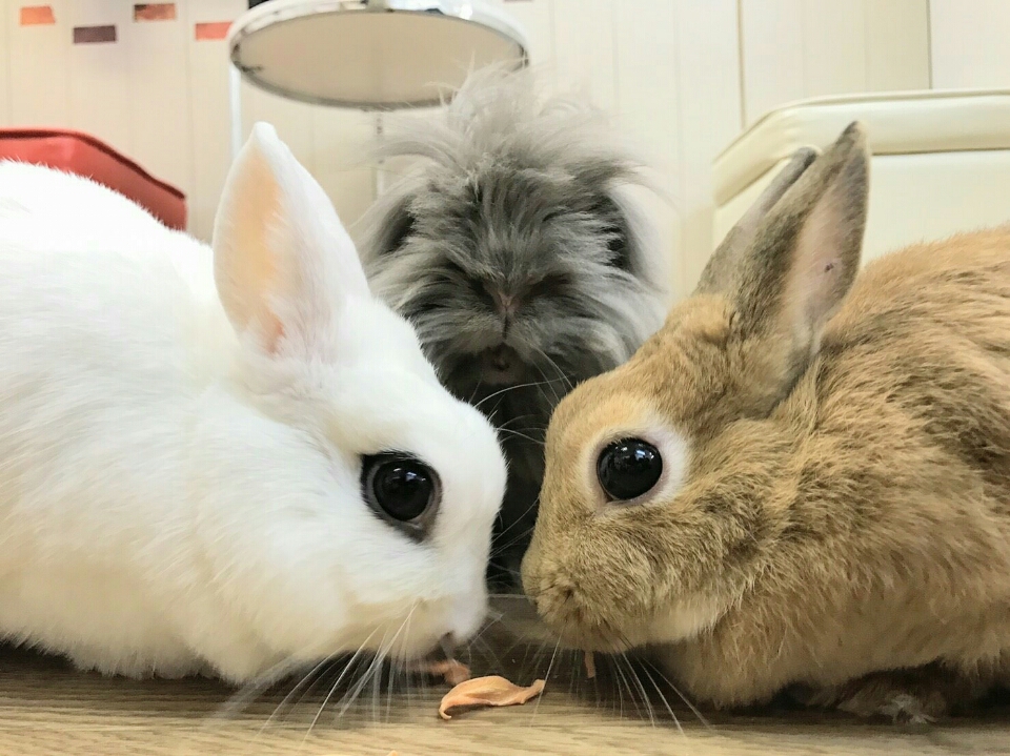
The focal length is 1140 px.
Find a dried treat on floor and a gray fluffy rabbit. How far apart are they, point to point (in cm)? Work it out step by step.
Dried treat on floor: pixel (487, 694), depth ≈ 31.1 cm
Gray fluffy rabbit: pixel (516, 266), depth ≈ 39.2 cm
Offset across the image ≈ 12.5 cm
Depth offset = 39.2 − 31.1 = 8.1 cm
Distance = √(offset across the image² + depth offset²) = √(12.5² + 8.1²) = 14.9 cm
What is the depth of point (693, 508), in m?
0.29
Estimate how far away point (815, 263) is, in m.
0.29
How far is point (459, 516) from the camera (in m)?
0.31
